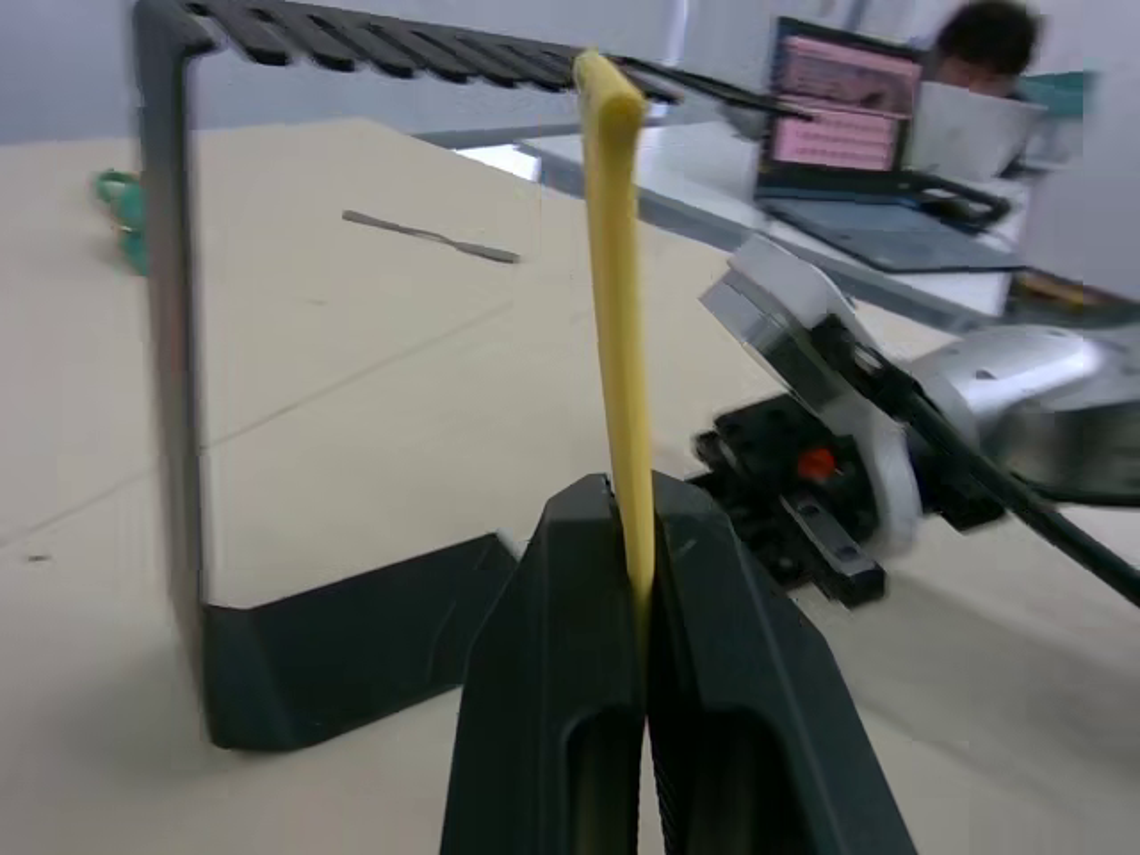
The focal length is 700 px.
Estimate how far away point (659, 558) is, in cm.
7.0
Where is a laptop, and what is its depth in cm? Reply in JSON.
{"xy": [838, 179], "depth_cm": 98.9}
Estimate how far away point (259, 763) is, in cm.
18.5
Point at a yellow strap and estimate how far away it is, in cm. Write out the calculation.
Location: (618, 351)
Opposite edges: (607, 61), (652, 578)
Apparent size = √((652 − 607)² + (578 − 61)²) = 519 px
True size ≈ 4.7 cm
Distance from the camera = focal length × true size ÷ apparent size = 700 × 4.7 ÷ 519 = 6.3 cm
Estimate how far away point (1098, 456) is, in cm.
21.9
